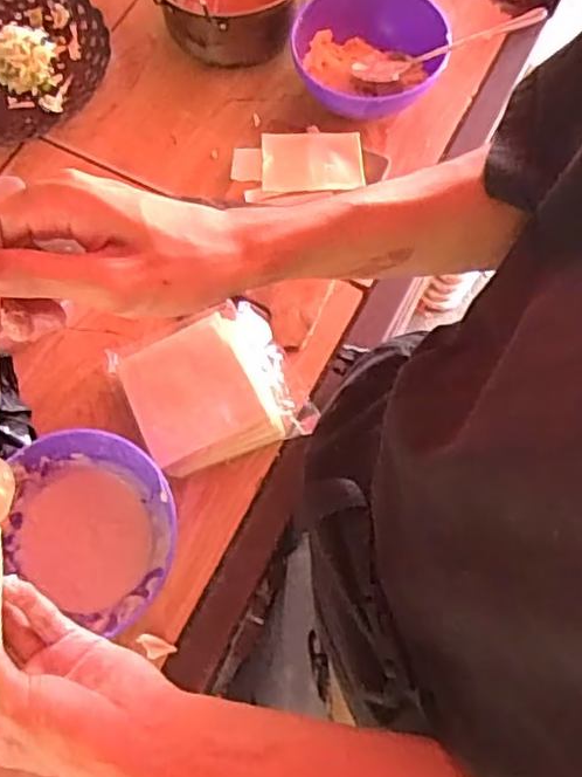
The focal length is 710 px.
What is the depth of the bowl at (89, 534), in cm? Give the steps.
Endpoints: (96, 429), (96, 635)
True size ≈ 16.1 cm
Size in the image = 635 - 429 = 206 px
Distance = focal length · true size / size in the image = 710 · 16.1 / 206 = 55.5 cm
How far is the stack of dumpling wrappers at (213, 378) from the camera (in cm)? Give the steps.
Endpoints: (136, 424), (285, 361)
True size ≈ 14.0 cm
Size in the image = √((285 - 136)² + (424 - 361)²) = 162 px
Distance = focal length · true size / size in the image = 710 · 14.0 / 162 = 61.4 cm
